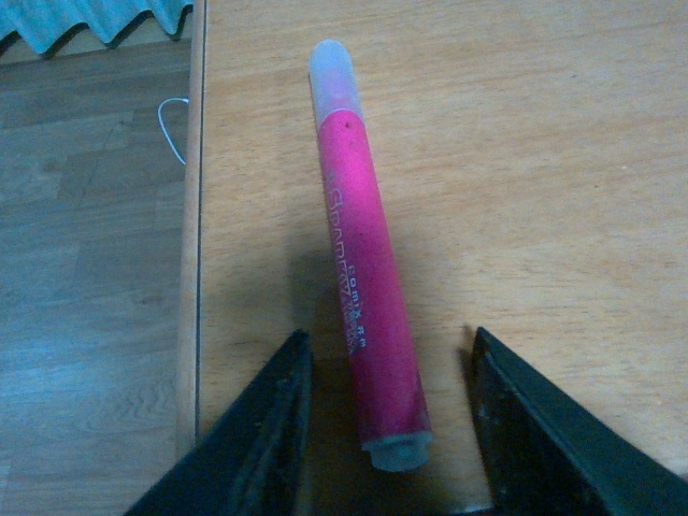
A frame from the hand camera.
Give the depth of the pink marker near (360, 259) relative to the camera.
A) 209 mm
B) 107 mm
B
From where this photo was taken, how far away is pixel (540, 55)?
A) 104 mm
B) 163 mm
B
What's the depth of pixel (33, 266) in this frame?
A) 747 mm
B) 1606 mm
A
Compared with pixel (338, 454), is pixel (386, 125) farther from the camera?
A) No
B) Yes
B
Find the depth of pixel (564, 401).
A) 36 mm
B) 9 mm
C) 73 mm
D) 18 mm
C
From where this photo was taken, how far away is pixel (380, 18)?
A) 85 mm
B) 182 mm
B
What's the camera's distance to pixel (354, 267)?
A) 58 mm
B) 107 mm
B
